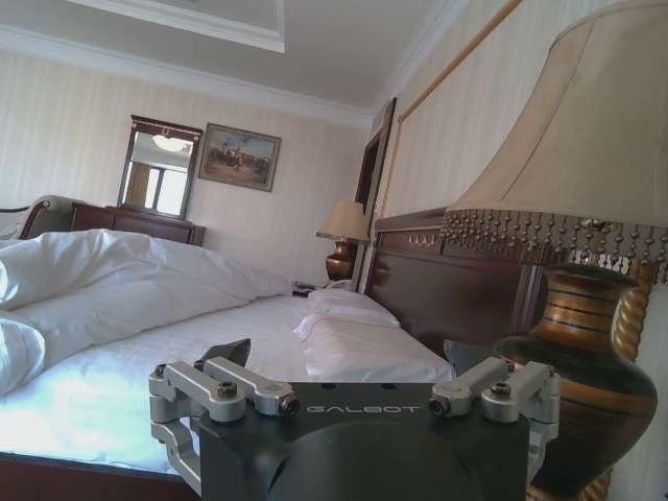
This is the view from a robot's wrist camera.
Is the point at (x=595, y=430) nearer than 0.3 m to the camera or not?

no

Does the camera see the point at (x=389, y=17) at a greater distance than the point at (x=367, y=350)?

yes

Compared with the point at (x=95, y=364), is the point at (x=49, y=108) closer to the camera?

no

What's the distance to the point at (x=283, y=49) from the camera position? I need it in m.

3.42 m.

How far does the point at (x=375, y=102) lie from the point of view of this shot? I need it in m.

Roughly 4.19 m from the viewpoint.

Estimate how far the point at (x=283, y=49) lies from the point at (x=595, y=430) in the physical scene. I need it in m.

That's roughly 3.59 m.

